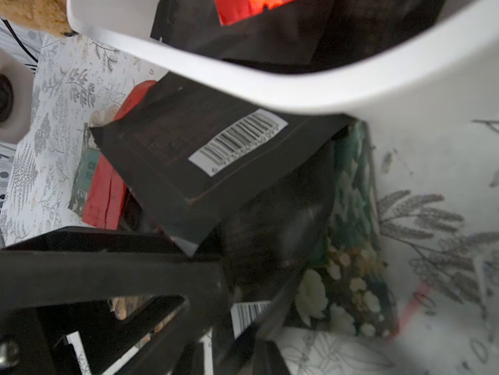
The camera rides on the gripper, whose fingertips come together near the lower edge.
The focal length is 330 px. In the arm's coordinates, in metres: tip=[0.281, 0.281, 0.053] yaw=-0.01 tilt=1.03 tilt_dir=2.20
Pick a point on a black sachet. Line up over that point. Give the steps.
Black sachet: pixel (240, 351)
Spot straight below the gripper: (303, 343)
Gap right in the image ≈ -0.015 m
Gap up in the image ≈ -0.002 m
Image right, in the arm's axes = (cos(yaw), sin(yaw)) = (cos(-0.01), sin(-0.01)) = (1.000, -0.010)
Image up, in the arm's axes = (-sin(yaw), cos(yaw)) = (0.010, 1.000)
Move = gap right × image right + gap up × image up = -0.015 × (1.000, -0.010) + (-0.002) × (0.010, 1.000) = (-0.015, -0.002) m
New position = tip + move = (0.281, 0.281) + (-0.015, -0.002) = (0.266, 0.279) m
Length of the move = √((-0.015)² + (-0.002)²) = 0.015 m
Lined up to begin with (within 0.02 m)? 0.015 < 0.02, so yes
